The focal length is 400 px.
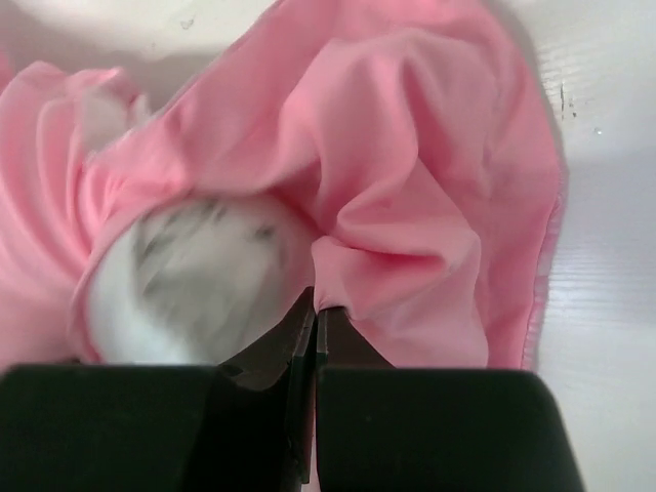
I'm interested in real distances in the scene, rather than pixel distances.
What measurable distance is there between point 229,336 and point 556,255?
15.4cm

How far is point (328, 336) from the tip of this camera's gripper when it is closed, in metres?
0.055

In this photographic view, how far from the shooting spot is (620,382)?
0.195 meters

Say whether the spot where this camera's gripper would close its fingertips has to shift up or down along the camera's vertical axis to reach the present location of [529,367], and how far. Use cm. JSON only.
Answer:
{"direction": "down", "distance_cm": 4.9}

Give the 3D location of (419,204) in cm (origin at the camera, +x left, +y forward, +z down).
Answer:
(-3.6, 17.3, -1.7)

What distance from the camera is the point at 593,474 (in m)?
0.221

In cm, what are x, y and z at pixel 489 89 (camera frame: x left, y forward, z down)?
(-6.5, 17.1, -6.5)

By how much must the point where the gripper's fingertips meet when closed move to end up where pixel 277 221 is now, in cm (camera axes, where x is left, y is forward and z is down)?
(2.0, 2.8, -2.8)

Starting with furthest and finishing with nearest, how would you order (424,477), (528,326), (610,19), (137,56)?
(137,56) → (528,326) → (610,19) → (424,477)

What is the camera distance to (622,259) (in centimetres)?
17.6

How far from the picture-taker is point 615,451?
209 mm

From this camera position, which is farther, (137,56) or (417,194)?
(137,56)

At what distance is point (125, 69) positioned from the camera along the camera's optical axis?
0.336m

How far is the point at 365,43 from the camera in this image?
16.7 cm

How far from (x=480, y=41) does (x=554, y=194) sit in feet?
0.244

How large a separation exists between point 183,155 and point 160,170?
1.2 cm

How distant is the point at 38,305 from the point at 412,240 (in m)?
0.185

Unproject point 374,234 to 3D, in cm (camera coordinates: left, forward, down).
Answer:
(-1.4, 15.6, -0.3)

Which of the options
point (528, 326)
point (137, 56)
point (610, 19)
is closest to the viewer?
point (610, 19)

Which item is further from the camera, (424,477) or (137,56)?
(137,56)

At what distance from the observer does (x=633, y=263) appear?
0.174 m

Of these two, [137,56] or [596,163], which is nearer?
[596,163]

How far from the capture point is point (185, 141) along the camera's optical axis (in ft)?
0.591

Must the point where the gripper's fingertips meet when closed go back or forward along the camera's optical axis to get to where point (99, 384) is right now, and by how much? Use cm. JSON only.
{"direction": "back", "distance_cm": 11.6}

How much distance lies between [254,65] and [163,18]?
0.458 feet

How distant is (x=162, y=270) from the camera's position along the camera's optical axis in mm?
155

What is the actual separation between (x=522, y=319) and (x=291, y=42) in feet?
0.607
